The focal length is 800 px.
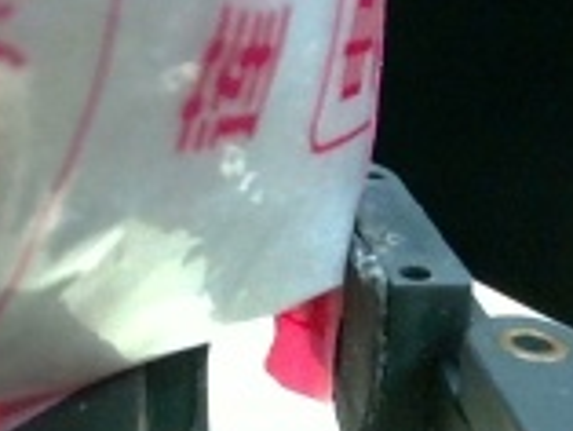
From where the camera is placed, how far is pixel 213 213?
6.5cm

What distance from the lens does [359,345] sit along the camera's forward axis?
85mm

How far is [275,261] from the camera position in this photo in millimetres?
75

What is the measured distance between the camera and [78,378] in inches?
2.56

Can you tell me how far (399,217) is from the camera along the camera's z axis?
92 mm

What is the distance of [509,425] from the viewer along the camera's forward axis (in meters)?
0.068

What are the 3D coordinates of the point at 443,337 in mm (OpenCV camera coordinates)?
(15, 12, 81)

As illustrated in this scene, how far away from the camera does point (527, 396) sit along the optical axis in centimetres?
7.0

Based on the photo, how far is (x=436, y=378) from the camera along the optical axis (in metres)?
0.082

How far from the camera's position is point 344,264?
0.281ft
